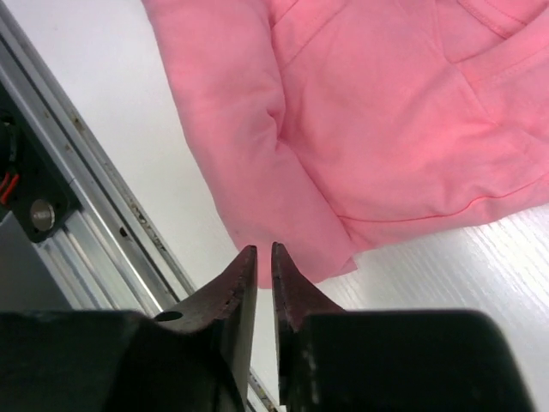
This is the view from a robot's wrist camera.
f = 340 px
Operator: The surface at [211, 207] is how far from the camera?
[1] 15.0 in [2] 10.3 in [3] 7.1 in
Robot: 2
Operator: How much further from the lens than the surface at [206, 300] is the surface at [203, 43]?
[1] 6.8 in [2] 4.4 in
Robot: 2
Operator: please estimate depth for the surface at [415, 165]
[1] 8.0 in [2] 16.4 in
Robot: 1
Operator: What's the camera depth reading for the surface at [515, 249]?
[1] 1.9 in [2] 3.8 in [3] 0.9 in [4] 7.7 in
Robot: 4
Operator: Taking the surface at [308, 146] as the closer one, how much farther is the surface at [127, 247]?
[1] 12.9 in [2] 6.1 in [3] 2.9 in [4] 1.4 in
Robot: 3
